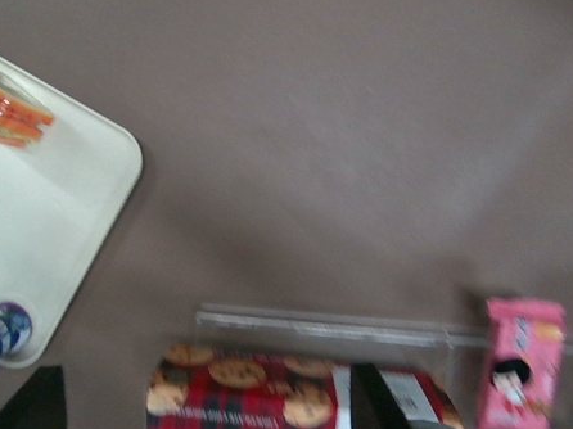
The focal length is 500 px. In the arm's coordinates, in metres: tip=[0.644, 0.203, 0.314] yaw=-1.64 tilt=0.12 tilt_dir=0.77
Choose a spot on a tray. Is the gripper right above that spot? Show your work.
Tray: at (19, 221)
Spot straight below the gripper: (266, 239)
Gap right in the picture ≈ -0.244 m
Gap up in the picture ≈ 0.020 m
Picture right, in the arm's axes = (cos(yaw), sin(yaw)) = (cos(-1.64), sin(-1.64)) = (-0.069, -0.998)
Picture up, in the arm's axes = (-sin(yaw), cos(yaw)) = (0.998, -0.069)
Move = gap right × picture right + gap up × picture up = -0.244 × (-0.069, -0.998) + 0.020 × (0.998, -0.069) = (0.037, 0.242) m
Goal = tip + move = (0.644, 0.203) + (0.037, 0.242) = (0.681, 0.445) m
Distance to move = √(0.037² + 0.242²) = 0.245 m
Lined up (within 0.02 m)? 0.245 ≥ 0.02, so no
